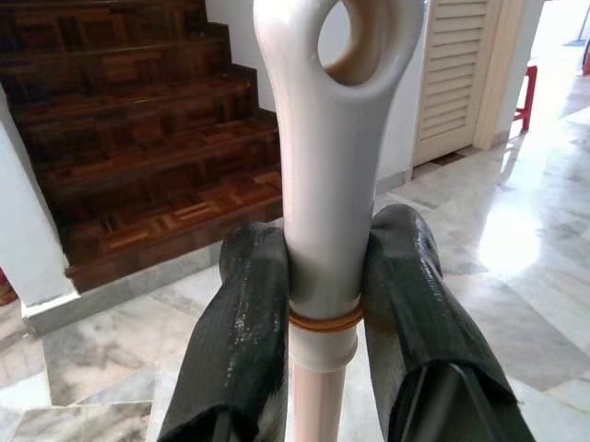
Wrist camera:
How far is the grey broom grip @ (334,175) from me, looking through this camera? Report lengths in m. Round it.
0.07 m
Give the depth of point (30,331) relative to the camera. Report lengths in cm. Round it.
112 cm
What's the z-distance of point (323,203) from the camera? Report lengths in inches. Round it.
3 in
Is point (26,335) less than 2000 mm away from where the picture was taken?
yes
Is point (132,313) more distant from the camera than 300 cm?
no
